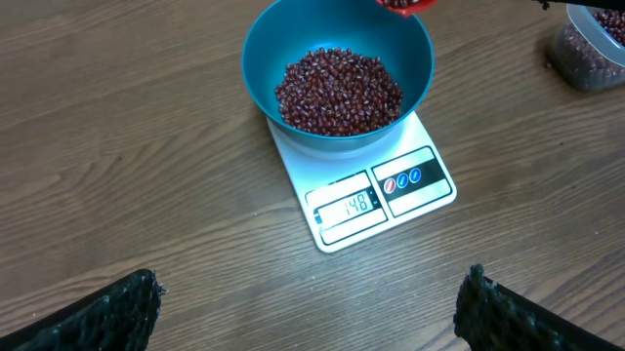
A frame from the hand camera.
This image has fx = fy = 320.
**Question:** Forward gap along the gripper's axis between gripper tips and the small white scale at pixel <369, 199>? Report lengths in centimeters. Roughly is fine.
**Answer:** Estimated 20 cm.

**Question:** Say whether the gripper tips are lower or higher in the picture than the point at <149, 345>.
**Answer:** In the picture, the gripper tips appear higher than the point at <149, 345>.

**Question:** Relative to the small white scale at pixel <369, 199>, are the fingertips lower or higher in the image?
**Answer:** In the image, the fingertips appear lower than the small white scale at pixel <369, 199>.

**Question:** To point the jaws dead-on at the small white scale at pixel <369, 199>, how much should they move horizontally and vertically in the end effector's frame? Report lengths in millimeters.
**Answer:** Shift 56 mm to the right and 88 mm down.

